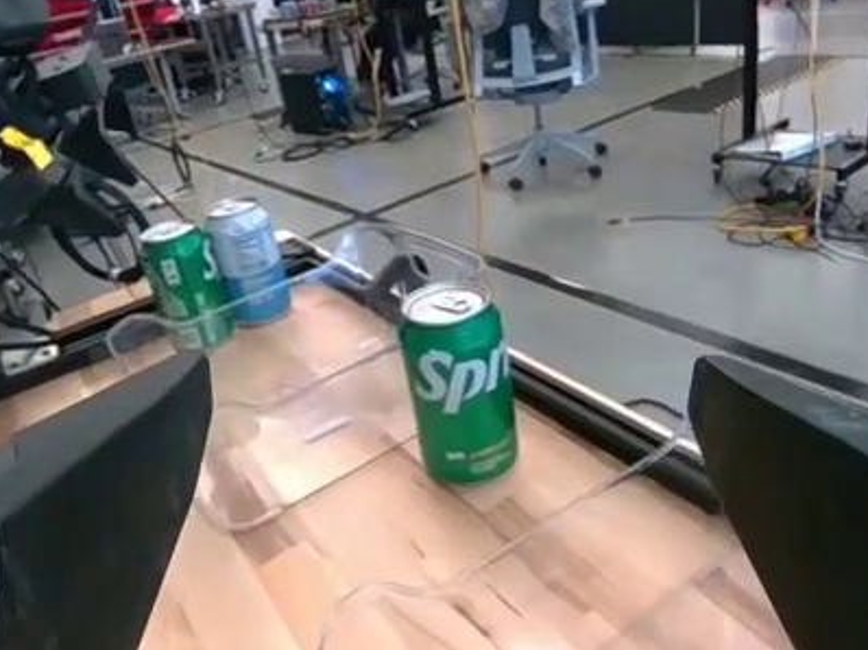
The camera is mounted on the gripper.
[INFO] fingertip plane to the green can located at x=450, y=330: 28.0 centimetres
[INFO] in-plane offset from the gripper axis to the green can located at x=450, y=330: 2.7 centimetres to the right; 12.3 centimetres down
